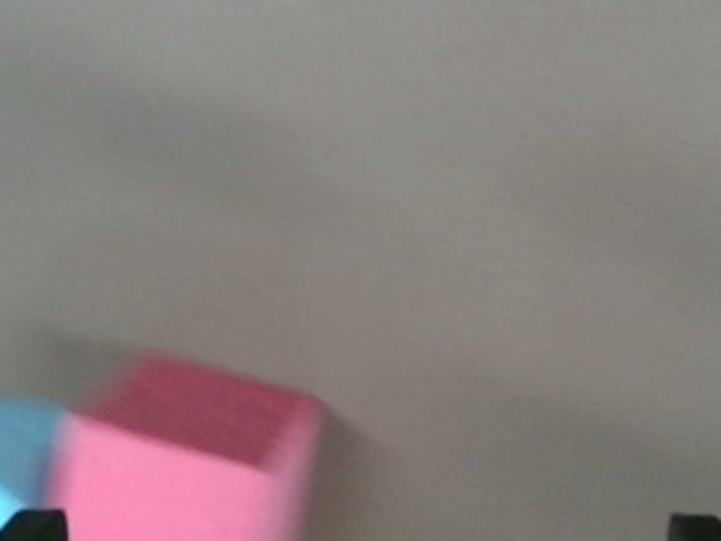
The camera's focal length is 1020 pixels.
Taking 53 centimetres as the threshold, is point (325,37) beyond it from the camera? Answer yes or no.
no
How far is point (210,317) from where the picture was taken? Write numbers in words.
thirty-five centimetres
From the camera, how far is point (239,252)? Write numbers in words.
thirty-four centimetres
From this vantage point, how far off is point (427,124)? Write numbers in words.
thirty-two centimetres
how far is point (320,116) from point (165,210) in real life
Write numbers in words.
six centimetres
How far is point (325,37) from point (210,317)? Write numbers in words.
ten centimetres
What distance is point (320,116) from the camera at? Write numbers in words.
thirty-two centimetres
For this image, determine the depth of point (165,210). Write numbers in words.
thirty-four centimetres
